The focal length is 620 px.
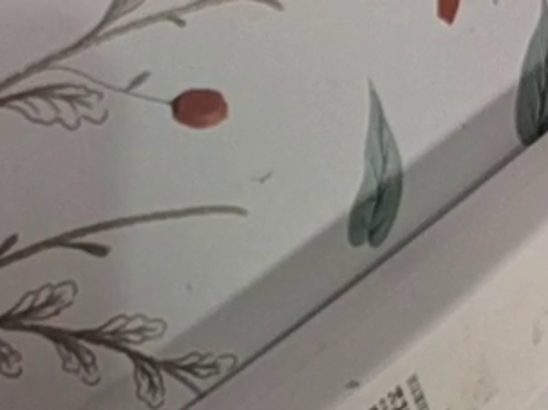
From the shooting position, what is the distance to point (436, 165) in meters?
0.106

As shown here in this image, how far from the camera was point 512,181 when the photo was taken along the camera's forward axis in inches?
4.13

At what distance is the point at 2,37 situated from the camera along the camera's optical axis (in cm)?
6.9

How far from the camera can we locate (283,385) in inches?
3.38

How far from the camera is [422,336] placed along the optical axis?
8.4cm

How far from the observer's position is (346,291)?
0.102m

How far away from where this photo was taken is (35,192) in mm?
74

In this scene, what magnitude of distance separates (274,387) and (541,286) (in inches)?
1.86

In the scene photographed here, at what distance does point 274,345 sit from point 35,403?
1.50 inches

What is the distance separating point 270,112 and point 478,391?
0.055 m

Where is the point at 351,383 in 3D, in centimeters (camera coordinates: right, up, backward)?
(1.1, -2.4, -8.1)

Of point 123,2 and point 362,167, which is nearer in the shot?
point 123,2

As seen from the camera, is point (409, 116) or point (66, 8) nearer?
point (66, 8)

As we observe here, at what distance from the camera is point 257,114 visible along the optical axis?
3.44 inches

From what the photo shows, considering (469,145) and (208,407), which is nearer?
(208,407)

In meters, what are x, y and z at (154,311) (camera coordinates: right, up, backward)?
(-0.017, -0.015, -0.086)

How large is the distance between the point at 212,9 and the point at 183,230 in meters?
0.031

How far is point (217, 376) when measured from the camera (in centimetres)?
9.3

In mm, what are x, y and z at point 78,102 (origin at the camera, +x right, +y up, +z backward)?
(-25, 13, -75)

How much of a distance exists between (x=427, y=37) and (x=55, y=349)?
7.7cm
